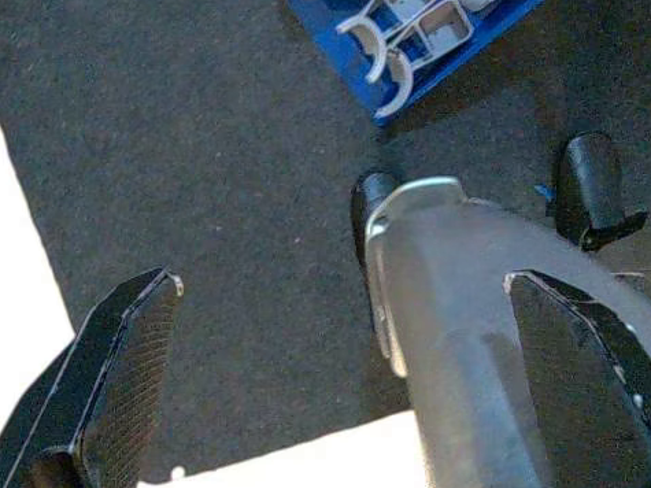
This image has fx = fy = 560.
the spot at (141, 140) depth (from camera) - 631 millimeters.
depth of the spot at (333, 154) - 636 millimeters.
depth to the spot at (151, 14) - 609 millimeters.
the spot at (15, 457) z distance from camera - 65 millimeters.
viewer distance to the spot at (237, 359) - 677 millimeters.
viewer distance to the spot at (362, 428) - 714 millimeters.
